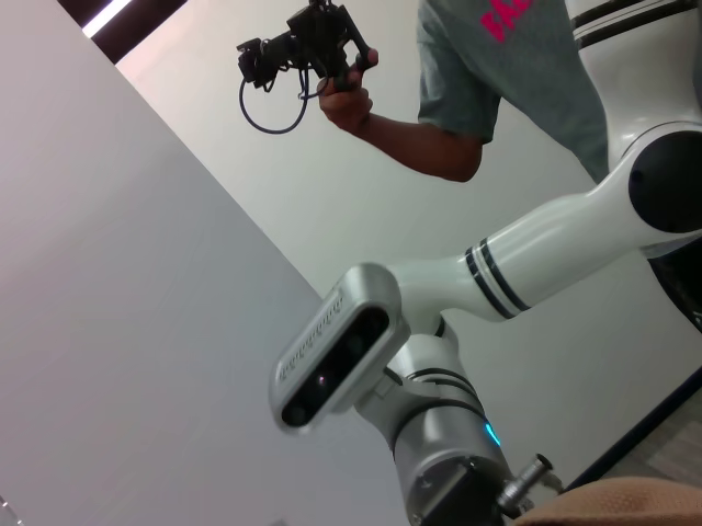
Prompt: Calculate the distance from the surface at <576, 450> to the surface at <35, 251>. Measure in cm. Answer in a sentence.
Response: The Euclidean distance from the surface at <576, 450> to the surface at <35, 251> measures 153.9 cm.

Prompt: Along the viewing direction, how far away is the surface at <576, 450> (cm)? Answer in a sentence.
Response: The surface at <576, 450> is at a depth of 183.2 cm.

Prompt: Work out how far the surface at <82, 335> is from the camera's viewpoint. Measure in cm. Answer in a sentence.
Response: As far as I can tell, the surface at <82, 335> is 74.9 cm from the camera.

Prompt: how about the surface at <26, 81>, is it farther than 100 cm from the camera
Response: no

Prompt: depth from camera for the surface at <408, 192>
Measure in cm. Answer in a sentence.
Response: Looking through the camera, the surface at <408, 192> is about 196.0 cm away.

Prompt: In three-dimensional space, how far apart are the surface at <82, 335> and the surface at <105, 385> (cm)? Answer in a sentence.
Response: The surface at <82, 335> and the surface at <105, 385> sit about 6.1 cm from each other.

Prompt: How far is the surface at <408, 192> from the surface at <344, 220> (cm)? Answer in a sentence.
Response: The distance from the surface at <408, 192> to the surface at <344, 220> is 20.5 cm.

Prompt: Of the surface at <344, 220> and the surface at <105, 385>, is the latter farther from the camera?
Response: no

